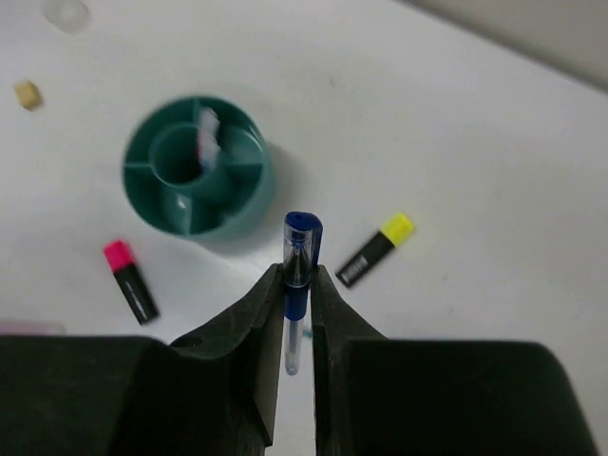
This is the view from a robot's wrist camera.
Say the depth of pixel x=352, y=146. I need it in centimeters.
Pixel x=352, y=146 sits 46.3 cm from the camera.
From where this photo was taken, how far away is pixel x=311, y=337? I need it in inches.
In this image, the depth of pixel x=311, y=337 is roughly 16.8 in.
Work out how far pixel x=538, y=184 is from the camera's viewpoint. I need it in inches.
The distance between the lens and pixel x=538, y=184 is 17.3 in.
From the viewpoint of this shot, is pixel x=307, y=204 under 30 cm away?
No
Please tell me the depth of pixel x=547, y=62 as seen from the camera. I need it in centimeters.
From the lens, pixel x=547, y=62 is about 46.2 cm away.
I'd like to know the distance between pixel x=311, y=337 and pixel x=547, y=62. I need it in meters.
Taking depth into account, pixel x=311, y=337 and pixel x=547, y=62 are 0.447 m apart.
